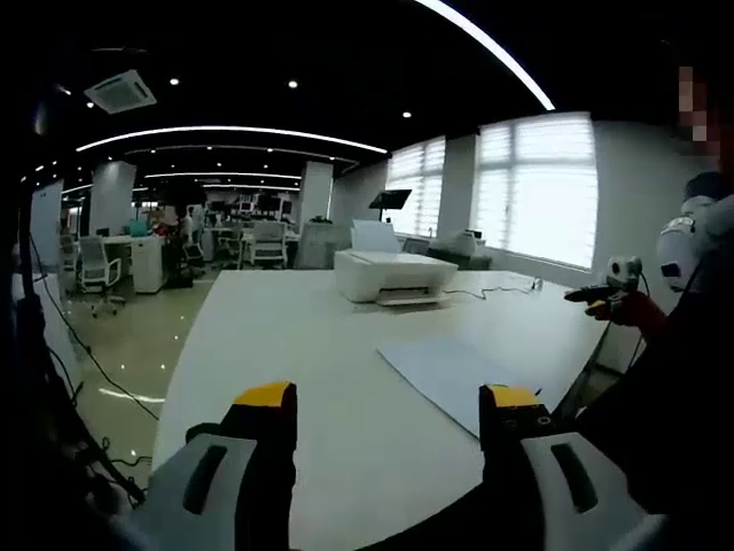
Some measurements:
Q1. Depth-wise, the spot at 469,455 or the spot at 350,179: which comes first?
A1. The spot at 469,455

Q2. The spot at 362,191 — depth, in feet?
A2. ~18.8 ft

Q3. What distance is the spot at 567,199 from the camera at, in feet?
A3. ~6.5 ft

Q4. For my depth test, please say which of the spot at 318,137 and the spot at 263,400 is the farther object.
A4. The spot at 318,137

